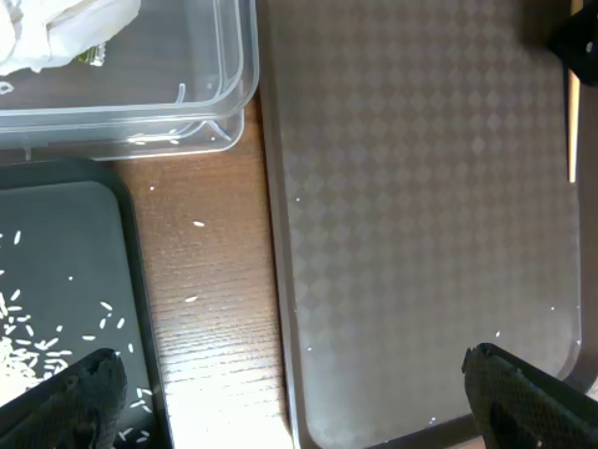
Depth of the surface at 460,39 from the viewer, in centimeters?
about 30.9 cm

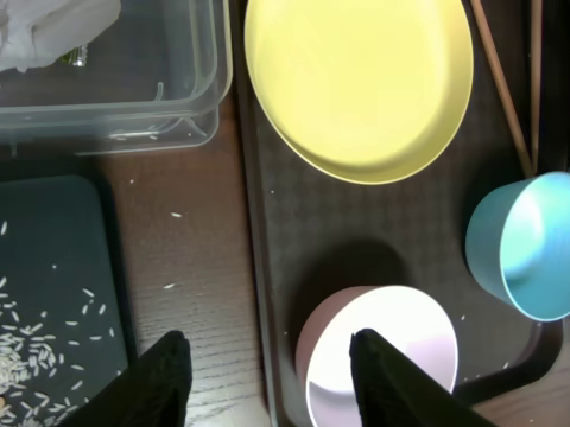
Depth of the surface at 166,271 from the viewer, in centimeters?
about 25.0 cm

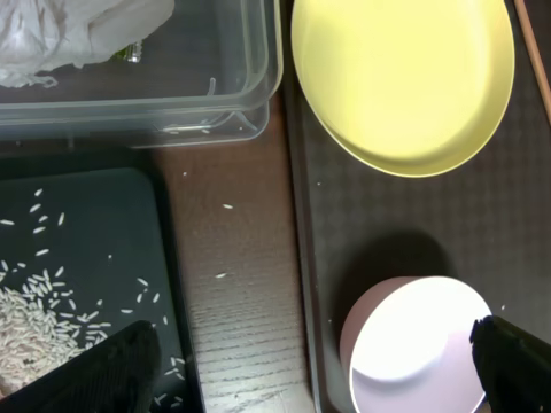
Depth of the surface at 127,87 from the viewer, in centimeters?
about 23.7 cm

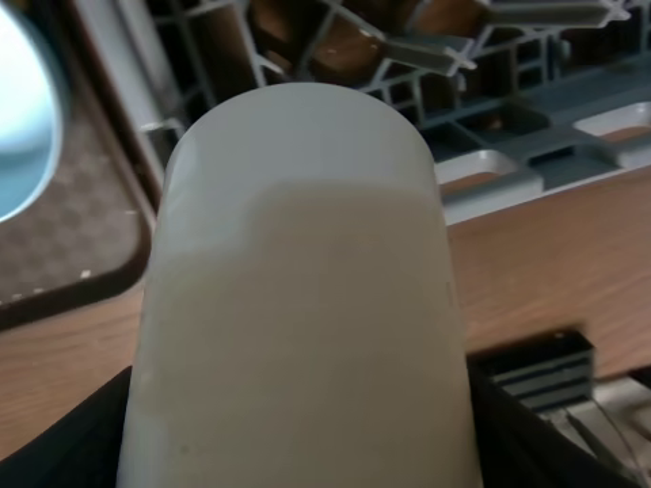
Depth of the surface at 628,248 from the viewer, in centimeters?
about 32.6 cm

